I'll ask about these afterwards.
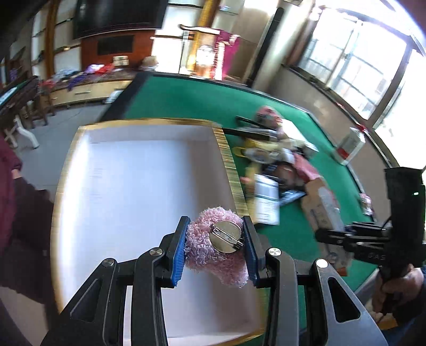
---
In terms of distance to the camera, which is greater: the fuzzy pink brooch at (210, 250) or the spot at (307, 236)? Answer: the spot at (307, 236)
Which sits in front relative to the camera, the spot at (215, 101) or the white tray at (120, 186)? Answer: the white tray at (120, 186)
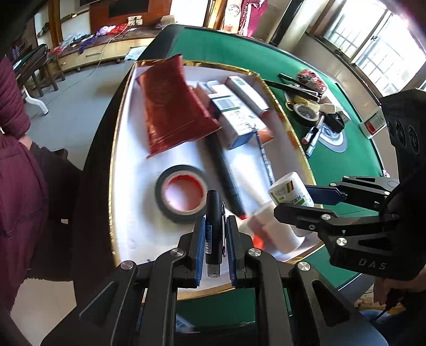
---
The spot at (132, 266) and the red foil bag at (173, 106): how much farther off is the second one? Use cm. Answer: 10.6 centimetres
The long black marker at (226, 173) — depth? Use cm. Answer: 18.5 centimetres
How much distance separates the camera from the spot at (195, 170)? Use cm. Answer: 17.0 centimetres
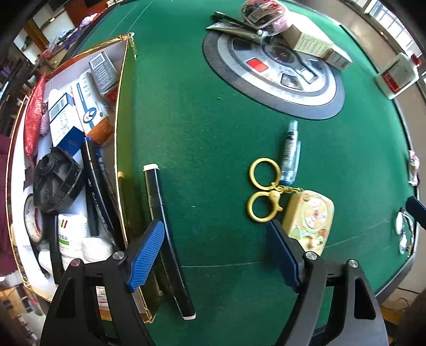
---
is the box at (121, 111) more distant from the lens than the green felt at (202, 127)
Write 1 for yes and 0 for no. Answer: 0
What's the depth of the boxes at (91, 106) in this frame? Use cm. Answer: 12.6 centimetres
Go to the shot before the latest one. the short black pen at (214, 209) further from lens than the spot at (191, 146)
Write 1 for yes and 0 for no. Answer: 0
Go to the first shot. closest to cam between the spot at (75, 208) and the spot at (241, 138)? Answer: the spot at (75, 208)
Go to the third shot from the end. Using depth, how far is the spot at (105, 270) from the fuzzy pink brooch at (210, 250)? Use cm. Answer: 6.6 centimetres
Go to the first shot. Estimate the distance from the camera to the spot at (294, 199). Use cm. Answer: 31.0 centimetres
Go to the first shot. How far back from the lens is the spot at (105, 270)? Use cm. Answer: 6.1 centimetres
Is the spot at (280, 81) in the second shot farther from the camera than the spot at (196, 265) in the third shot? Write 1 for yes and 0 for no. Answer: 1
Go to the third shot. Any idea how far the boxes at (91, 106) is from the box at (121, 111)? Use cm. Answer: 5.7 centimetres
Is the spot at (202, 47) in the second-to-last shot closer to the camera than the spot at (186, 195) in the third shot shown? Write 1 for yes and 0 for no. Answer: 0
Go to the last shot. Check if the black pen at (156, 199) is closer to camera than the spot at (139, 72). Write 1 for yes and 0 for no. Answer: 1
